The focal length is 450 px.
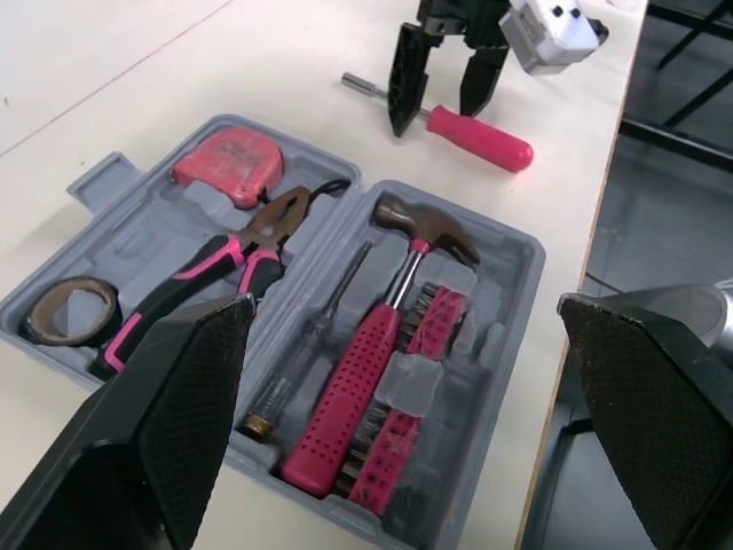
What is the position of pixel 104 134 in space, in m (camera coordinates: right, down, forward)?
(-0.193, -0.102, 0.326)

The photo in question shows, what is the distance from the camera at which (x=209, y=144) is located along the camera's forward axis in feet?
1.002

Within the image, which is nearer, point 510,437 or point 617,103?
point 510,437

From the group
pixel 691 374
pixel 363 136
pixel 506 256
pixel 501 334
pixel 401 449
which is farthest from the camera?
pixel 363 136

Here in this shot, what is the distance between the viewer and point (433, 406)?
0.767 ft

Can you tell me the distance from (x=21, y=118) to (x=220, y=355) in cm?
35.9

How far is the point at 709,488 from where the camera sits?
0.199 feet

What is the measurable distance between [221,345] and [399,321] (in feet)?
0.583

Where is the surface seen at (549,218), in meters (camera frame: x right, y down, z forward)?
(0.131, -0.042, 0.330)

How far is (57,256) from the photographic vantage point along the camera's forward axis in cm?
24.5

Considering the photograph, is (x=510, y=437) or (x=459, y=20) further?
(x=459, y=20)

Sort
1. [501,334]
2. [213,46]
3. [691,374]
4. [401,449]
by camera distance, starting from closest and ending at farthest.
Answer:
[691,374], [401,449], [501,334], [213,46]

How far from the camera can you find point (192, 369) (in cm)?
7.0

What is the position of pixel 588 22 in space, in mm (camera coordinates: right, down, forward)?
(126, -147, 260)

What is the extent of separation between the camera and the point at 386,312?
252mm

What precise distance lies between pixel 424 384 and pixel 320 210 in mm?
129

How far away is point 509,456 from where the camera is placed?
0.228 m

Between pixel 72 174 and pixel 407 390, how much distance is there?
0.262m

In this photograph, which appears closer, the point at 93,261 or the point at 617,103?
the point at 93,261

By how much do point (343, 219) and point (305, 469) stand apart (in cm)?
14.8

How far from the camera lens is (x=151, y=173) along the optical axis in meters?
0.285

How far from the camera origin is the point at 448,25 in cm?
29.6

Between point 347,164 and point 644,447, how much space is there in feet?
0.868
